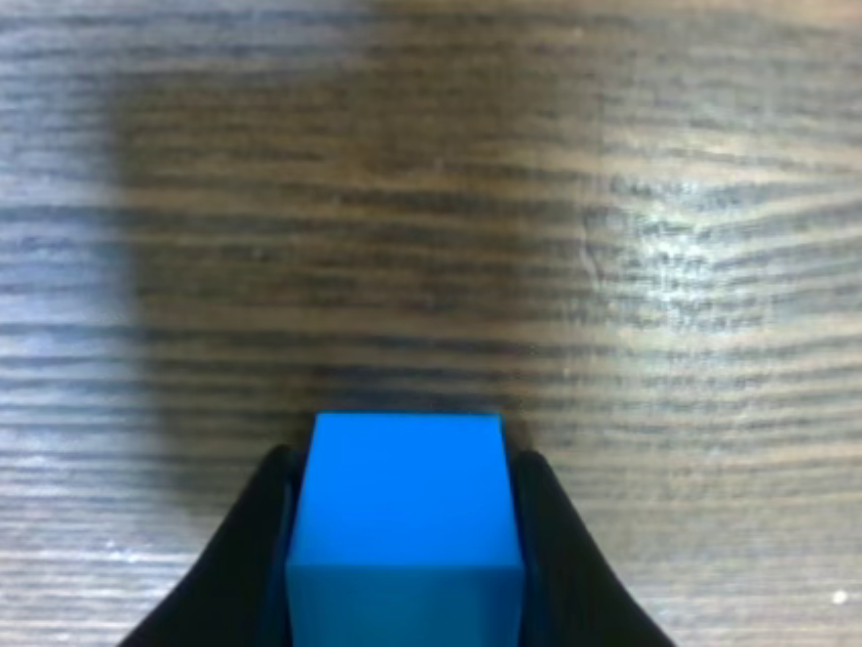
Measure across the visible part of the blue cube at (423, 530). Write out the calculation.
Real size ≈ 2.4 cm
Edges: (295, 530), (514, 530)
Size in pixels = 514 - 295 = 219 px
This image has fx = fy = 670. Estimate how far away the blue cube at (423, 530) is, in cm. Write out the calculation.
Distance from the camera = focal length * real size / size in pixels = 670 * 2.4 / 219 = 7.3 cm
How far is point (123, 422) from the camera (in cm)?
9.6
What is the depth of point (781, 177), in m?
0.079
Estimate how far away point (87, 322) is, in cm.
8.9
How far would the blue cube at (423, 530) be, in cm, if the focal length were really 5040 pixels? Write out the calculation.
Distance from the camera = focal length * real size / size in pixels = 5040 * 2.4 / 219 = 55.2 cm
